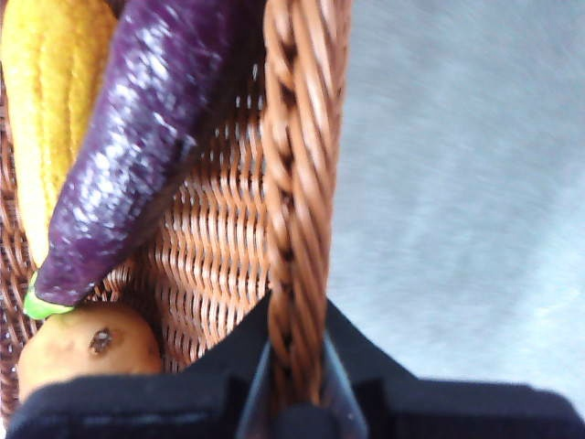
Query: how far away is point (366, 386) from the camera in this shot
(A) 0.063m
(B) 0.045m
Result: (A) 0.063m
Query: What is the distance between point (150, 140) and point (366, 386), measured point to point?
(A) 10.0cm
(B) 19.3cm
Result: (A) 10.0cm
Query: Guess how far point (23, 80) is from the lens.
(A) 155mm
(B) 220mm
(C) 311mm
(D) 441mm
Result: (A) 155mm
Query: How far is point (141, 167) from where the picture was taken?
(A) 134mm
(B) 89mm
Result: (A) 134mm
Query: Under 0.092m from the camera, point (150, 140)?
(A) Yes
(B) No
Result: (B) No
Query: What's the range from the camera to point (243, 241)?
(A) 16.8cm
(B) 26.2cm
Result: (A) 16.8cm
